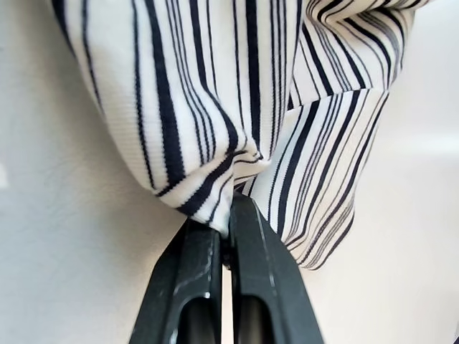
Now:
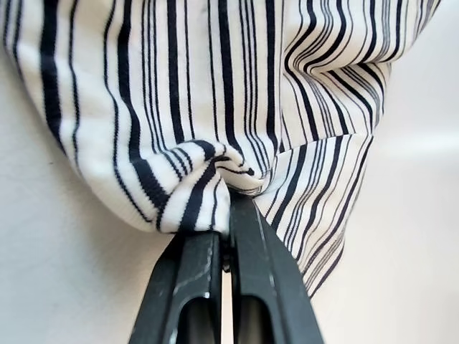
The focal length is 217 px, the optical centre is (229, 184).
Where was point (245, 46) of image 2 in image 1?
out of view
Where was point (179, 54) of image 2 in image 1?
out of view
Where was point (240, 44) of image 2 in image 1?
out of view
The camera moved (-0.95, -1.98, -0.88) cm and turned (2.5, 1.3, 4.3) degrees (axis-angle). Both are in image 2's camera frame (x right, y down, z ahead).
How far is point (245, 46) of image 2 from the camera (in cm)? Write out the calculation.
In image 1: out of view, so can't triangulate
Estimated depth ≈ 9.0 cm
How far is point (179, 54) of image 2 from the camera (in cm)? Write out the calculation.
In image 1: out of view, so can't triangulate
Estimated depth ≈ 8.3 cm
